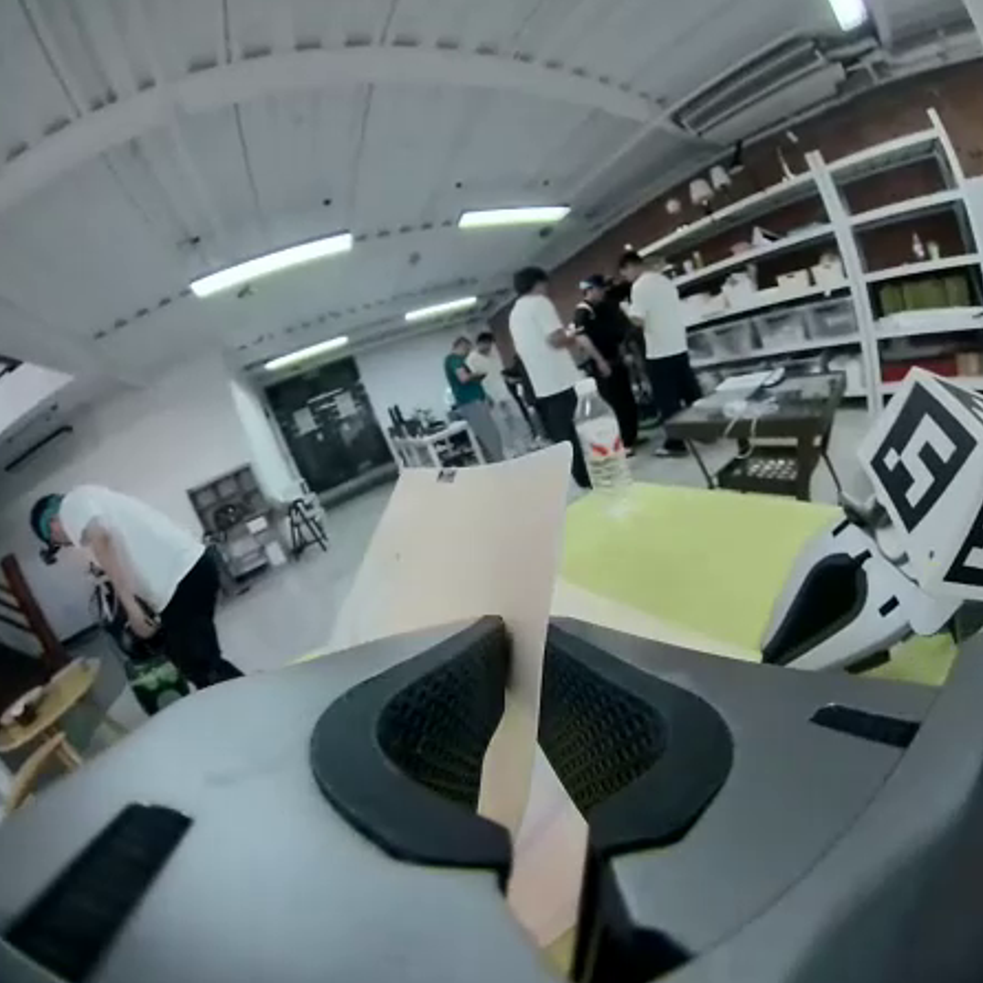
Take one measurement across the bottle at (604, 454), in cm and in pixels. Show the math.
Physical size ~ 19.2 cm
Edges: (584, 381), (616, 495)
Size in the image = sqrt((616 - 584)**2 + (495 - 381)**2) = 118 px
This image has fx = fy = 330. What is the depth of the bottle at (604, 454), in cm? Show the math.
Depth = focal length * physical size / size in the image = 330 * 19.2 / 118 = 53.7 cm
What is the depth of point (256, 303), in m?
2.981
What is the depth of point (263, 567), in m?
3.546
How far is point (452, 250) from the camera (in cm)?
388.9
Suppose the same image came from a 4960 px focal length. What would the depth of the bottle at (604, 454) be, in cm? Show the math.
Depth = focal length * physical size / size in the image = 4960 * 19.2 / 118 = 807.1 cm
